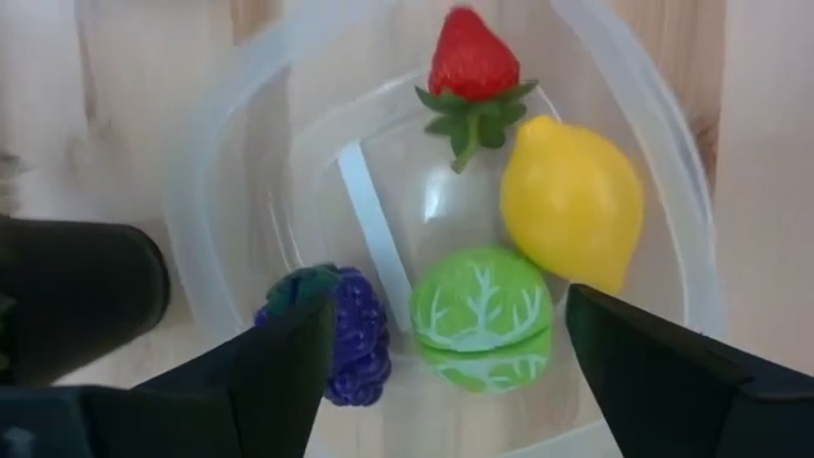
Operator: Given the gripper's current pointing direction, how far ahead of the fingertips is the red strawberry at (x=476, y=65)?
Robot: approx. 4.5 cm
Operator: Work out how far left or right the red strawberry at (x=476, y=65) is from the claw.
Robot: right by 1.0 cm
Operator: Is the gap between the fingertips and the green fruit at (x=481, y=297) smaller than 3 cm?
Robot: yep
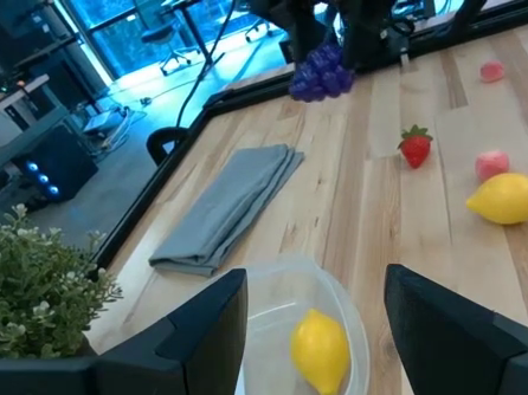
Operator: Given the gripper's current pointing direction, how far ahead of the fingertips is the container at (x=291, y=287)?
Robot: approx. 23.7 cm
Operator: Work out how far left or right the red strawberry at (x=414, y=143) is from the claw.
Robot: right by 14.4 cm
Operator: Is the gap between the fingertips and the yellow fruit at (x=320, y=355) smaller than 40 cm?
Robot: yep
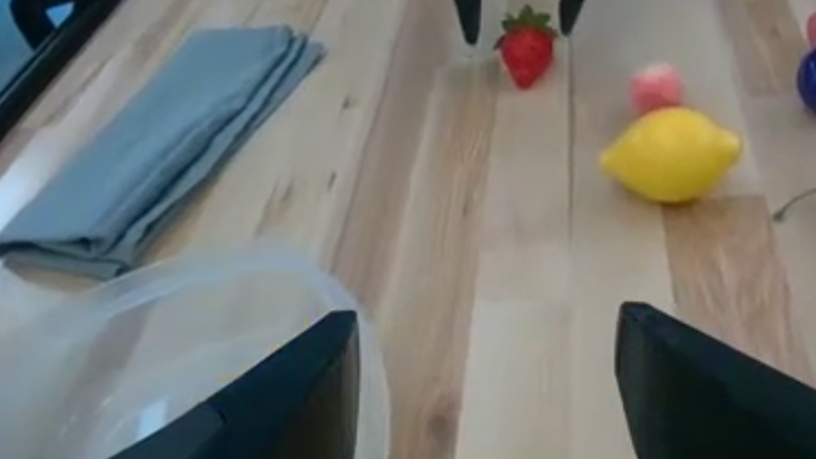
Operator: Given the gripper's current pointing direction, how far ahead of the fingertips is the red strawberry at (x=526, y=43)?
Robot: approx. 34.7 cm
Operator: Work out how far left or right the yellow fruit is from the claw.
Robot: right by 10.5 cm
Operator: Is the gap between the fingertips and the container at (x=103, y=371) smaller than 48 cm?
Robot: yep
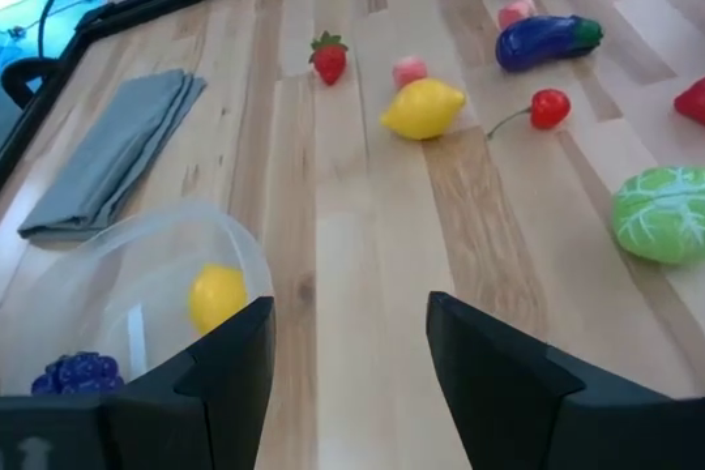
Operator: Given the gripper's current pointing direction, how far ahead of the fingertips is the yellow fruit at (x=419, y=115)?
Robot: approx. 23.0 cm
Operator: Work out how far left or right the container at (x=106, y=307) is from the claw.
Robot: left by 17.5 cm
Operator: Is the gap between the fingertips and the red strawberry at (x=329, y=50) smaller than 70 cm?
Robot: yep
